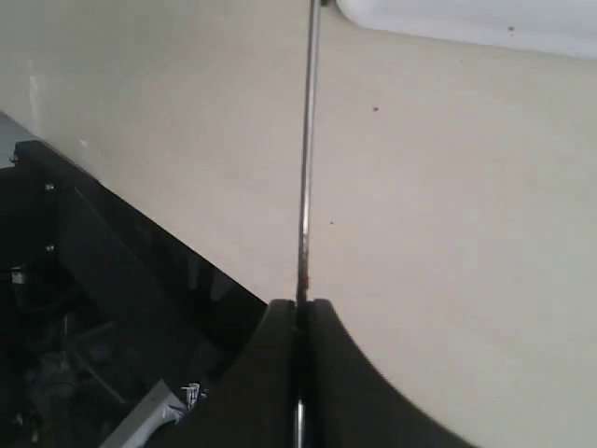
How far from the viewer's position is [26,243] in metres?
0.458

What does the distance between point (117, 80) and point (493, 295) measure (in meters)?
0.337

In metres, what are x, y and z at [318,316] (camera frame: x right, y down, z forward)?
(0.005, 0.025, 0.104)

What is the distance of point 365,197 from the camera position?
274 mm

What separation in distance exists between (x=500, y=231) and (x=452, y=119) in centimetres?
6.1

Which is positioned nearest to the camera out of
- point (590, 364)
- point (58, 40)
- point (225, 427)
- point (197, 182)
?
point (225, 427)

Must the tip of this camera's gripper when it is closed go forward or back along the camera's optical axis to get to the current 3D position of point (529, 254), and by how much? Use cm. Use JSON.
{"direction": "forward", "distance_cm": 10.6}

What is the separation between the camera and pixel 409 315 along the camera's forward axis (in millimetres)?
274

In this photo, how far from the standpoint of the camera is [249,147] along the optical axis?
322 mm

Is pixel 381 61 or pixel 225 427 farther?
pixel 381 61

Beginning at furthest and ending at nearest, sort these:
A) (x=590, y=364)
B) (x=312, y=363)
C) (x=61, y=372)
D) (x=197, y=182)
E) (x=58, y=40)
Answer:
(x=61, y=372) → (x=58, y=40) → (x=197, y=182) → (x=590, y=364) → (x=312, y=363)

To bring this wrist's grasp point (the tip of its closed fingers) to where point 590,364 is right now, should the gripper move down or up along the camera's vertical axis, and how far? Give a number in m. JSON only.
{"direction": "down", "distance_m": 0.042}

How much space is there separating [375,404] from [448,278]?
0.195 metres

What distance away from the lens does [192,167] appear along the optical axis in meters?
0.363

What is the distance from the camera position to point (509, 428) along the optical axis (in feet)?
0.824

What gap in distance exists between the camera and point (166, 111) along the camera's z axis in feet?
1.203

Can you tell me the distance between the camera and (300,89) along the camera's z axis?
285mm

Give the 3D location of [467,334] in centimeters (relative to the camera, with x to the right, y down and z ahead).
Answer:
(9.4, 7.1, 25.4)

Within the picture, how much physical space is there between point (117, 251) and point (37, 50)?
21.7 centimetres

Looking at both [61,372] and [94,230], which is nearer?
[94,230]

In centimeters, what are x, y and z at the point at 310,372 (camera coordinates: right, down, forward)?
(0.3, 3.5, 9.6)

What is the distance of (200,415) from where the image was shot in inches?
2.68

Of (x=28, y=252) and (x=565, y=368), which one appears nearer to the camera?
(x=565, y=368)

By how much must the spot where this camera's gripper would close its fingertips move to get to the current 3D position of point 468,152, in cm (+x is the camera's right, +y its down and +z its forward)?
(8.5, -6.0, 11.2)

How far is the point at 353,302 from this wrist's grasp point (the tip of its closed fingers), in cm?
18.2

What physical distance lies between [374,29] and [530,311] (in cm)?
16.5

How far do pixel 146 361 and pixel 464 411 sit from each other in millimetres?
390
